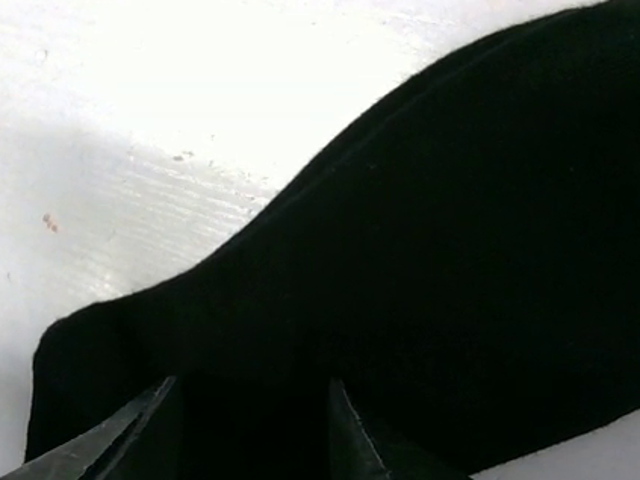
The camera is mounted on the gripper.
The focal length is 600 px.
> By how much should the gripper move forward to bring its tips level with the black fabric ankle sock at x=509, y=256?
1.1 cm
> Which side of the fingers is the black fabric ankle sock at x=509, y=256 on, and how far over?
5.5 cm right
